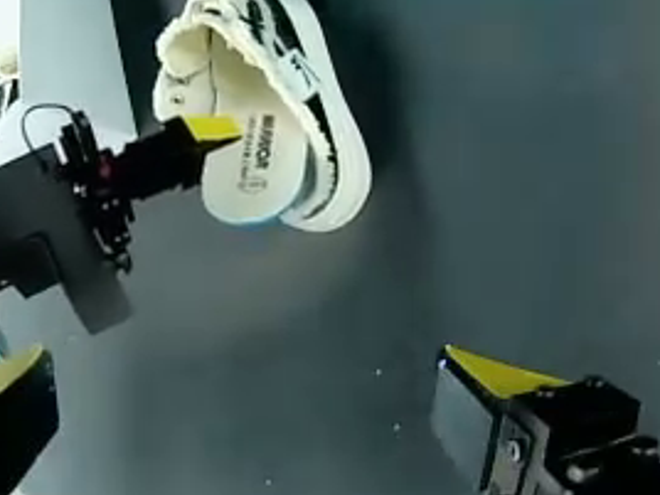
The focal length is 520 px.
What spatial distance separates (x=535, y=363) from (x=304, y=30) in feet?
0.866

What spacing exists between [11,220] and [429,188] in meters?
0.259

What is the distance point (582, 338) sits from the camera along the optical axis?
11.14 inches

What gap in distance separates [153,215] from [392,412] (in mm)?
293

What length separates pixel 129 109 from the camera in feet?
1.681

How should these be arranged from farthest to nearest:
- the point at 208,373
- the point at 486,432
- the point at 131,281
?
the point at 131,281
the point at 208,373
the point at 486,432

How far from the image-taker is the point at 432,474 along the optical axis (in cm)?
32.4

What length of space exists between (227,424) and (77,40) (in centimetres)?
42.7

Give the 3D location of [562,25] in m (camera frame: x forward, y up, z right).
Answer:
(0.294, 0.137, 0.159)

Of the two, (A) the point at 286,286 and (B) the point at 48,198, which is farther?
(A) the point at 286,286

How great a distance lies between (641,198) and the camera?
0.880 feet

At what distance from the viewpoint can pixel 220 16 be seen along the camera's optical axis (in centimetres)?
31.0

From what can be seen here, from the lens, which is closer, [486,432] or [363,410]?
[486,432]

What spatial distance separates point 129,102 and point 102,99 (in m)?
0.040

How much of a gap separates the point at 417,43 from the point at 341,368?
238mm

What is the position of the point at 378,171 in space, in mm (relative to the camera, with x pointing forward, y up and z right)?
(362, 53, 34)

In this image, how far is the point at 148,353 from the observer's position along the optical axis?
473mm

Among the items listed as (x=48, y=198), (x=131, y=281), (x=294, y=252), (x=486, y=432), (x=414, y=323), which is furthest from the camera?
(x=131, y=281)

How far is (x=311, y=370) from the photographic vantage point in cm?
38.0

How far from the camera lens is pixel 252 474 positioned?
40.0 cm

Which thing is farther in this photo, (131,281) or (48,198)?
(131,281)

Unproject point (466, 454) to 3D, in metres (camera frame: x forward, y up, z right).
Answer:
(0.094, -0.041, 0.028)

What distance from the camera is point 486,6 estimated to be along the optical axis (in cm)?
32.2
